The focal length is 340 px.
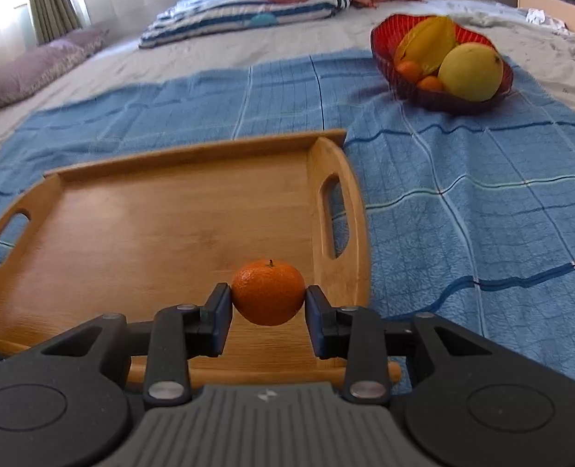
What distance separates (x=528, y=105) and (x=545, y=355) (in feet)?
1.219

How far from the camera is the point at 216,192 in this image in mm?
314

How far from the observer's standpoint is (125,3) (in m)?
1.288

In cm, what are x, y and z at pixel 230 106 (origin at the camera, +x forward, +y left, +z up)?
(46.8, 8.1, 18.2)

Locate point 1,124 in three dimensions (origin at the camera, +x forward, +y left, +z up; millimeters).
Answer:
(767, 898, 325)

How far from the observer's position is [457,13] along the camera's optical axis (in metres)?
0.839

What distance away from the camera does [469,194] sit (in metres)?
0.259

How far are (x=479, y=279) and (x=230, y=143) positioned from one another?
266mm

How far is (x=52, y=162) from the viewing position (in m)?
0.427

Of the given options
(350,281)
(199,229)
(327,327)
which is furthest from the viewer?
(199,229)

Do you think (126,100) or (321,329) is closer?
(321,329)

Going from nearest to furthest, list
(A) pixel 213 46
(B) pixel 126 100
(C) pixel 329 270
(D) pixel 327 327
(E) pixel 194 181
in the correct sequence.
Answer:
1. (D) pixel 327 327
2. (C) pixel 329 270
3. (E) pixel 194 181
4. (B) pixel 126 100
5. (A) pixel 213 46

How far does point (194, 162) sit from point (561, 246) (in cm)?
36.4

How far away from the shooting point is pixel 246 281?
0.136 meters

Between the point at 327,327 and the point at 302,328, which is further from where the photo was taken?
the point at 302,328

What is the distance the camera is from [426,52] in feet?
1.312

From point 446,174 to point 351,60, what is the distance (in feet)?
1.095

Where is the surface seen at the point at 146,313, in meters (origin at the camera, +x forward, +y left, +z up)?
(0.228, 0.099, -0.058)

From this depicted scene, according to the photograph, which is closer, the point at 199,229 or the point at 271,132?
the point at 199,229

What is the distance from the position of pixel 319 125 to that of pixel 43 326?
1.166 ft

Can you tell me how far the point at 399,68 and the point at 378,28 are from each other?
0.334ft

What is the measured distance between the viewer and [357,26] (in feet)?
2.599

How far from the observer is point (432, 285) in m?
0.216
